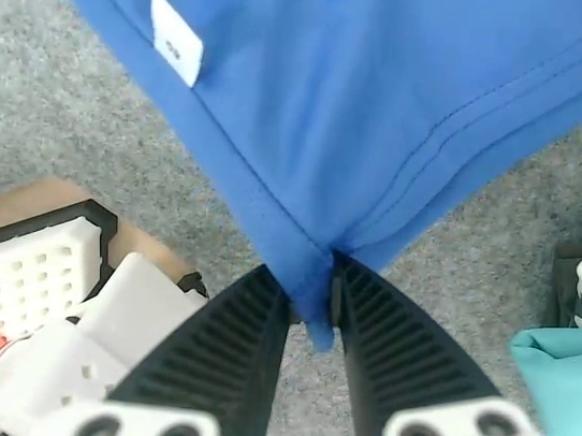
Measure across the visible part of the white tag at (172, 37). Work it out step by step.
Physical size ≈ 2.2 cm
Edges: (150, 12), (200, 69)
Apparent size = √((200 - 150)² + (69 - 12)²) = 76 px
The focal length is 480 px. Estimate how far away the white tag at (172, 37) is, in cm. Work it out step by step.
Distance = focal length · physical size / apparent size = 480 · 2.2 / 76 = 13.9 cm
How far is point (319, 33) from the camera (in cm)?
15.0
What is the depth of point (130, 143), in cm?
18.9
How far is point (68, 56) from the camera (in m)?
0.176
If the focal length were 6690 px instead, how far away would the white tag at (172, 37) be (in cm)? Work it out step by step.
Distance = focal length · physical size / apparent size = 6690 · 2.2 / 76 = 193.7 cm
